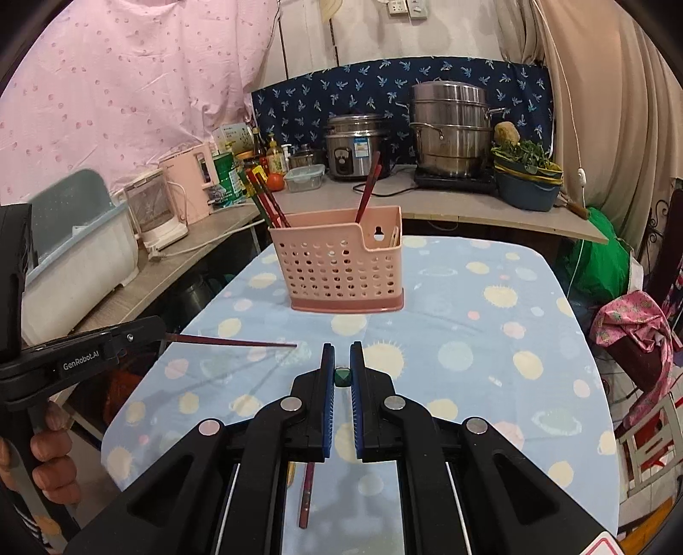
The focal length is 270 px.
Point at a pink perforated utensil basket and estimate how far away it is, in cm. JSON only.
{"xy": [340, 264], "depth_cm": 36.8}
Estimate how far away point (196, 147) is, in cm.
66.1
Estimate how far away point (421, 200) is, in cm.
71.8
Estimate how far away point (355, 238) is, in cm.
34.0
